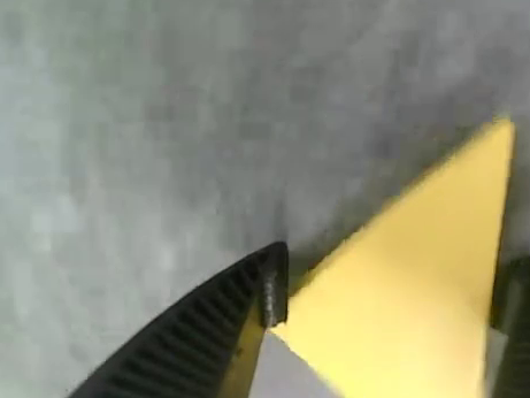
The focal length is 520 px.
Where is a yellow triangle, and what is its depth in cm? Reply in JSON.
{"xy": [389, 315], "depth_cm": 11.6}
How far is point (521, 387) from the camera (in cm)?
8.2
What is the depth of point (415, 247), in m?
0.107
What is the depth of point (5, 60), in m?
0.111
